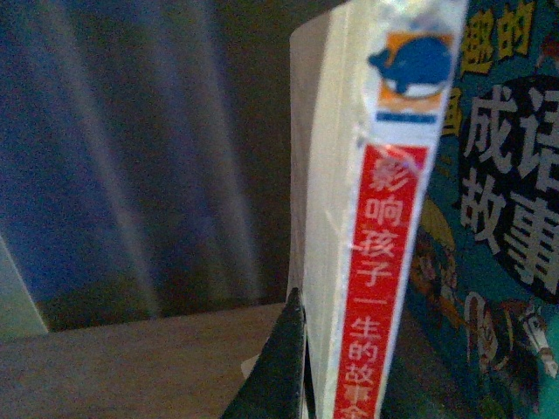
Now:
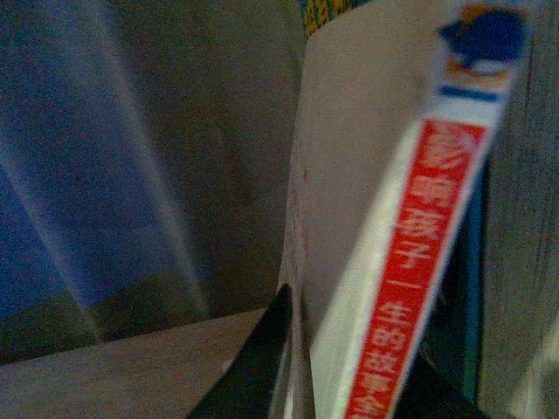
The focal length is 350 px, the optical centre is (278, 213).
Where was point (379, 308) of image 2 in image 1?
moved
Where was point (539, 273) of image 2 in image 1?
out of view
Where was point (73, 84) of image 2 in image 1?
[162, 90]
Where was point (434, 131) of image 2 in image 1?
moved
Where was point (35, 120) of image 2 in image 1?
[125, 120]
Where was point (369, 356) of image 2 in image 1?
on the gripper
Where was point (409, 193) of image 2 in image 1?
moved
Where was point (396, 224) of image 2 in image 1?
moved
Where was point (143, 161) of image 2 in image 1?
[214, 160]
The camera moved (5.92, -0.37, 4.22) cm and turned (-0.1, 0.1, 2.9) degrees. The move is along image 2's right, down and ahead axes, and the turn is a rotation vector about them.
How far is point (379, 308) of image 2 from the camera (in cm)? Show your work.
Same point in image 1: it moved, so can't triangulate
Depth by eye: about 6.0 cm
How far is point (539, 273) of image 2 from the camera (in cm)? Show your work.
Same point in image 1: out of view, so can't triangulate
Depth by eye: about 8.9 cm
